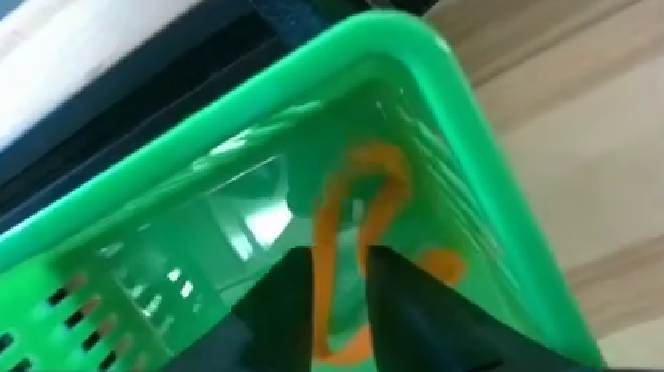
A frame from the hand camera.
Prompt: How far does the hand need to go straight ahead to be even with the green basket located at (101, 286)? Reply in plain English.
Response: Close to 0.8 inches.

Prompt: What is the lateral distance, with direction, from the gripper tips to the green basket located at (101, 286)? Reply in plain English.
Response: It comes to 2.4 inches to the left.

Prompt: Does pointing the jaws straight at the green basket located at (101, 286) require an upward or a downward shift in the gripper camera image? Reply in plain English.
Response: Go down.

